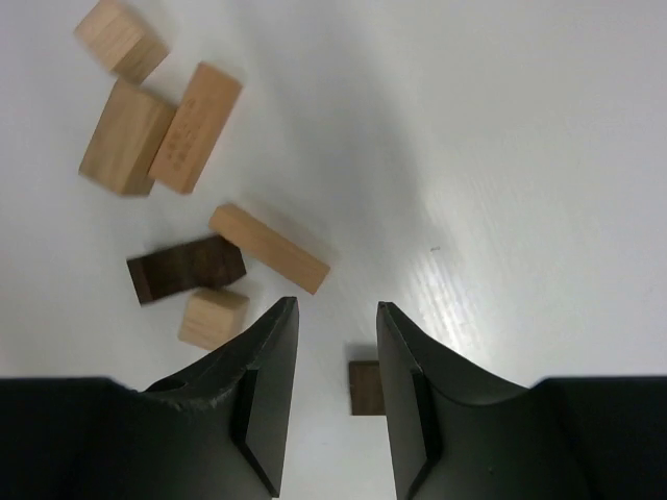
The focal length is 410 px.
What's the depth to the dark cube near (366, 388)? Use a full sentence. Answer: The z-distance from the camera to the dark cube near (366, 388) is 9.7 in.
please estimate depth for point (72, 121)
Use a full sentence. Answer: From the look of it, point (72, 121) is 10.3 in from the camera.
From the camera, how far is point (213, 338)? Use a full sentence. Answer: Point (213, 338) appears at a camera distance of 9.4 in.
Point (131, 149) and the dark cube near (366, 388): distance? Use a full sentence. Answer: The straight-line distance between point (131, 149) and the dark cube near (366, 388) is 7.7 in.
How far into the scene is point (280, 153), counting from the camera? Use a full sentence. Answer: Relative to the camera, point (280, 153) sits at a depth of 9.8 in.
